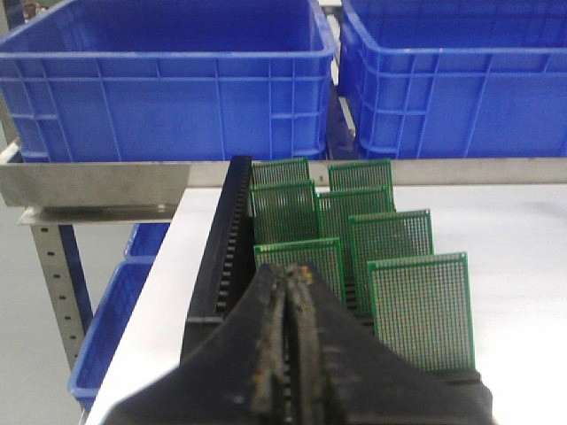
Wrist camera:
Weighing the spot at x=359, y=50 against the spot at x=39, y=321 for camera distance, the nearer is the spot at x=359, y=50.
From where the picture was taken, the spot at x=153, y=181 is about 59.9 cm away.
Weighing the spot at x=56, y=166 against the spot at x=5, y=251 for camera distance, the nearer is the spot at x=56, y=166.
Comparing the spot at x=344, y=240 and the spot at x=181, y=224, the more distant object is the spot at x=181, y=224.
